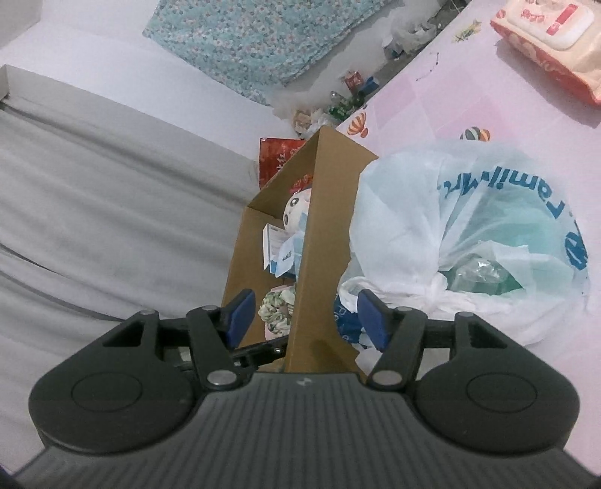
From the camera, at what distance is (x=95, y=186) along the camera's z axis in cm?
131.0

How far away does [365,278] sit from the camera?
21.2 centimetres

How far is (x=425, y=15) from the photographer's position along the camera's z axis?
1129 millimetres

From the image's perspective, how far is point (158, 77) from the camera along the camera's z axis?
1537 mm

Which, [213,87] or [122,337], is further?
[213,87]

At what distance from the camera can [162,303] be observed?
1350 millimetres

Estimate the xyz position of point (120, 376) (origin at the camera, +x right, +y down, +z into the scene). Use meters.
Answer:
(-0.044, 0.033, 0.051)

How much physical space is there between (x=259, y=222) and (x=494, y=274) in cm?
51.3

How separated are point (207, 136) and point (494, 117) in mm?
1730

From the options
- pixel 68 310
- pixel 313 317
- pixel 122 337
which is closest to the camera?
pixel 122 337

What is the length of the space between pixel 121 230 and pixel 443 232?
63.63 inches

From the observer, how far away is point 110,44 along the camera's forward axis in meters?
1.331

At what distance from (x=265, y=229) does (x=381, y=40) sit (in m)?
1.429

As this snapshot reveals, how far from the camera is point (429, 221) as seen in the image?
18.9 cm

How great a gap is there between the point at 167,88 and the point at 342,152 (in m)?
1.774

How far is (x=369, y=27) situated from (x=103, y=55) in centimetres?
178.8

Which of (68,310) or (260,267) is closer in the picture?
(260,267)

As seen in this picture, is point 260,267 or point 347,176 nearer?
point 347,176

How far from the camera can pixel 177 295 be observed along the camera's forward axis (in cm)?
141.1

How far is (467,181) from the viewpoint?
18.5cm

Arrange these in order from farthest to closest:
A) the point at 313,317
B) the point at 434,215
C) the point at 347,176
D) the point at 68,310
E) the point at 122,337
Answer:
the point at 68,310 > the point at 347,176 > the point at 313,317 > the point at 434,215 > the point at 122,337

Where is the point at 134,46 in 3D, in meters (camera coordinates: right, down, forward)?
(-1.238, -1.351, 1.422)

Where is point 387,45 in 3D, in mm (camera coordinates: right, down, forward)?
(464, -1100, 1346)
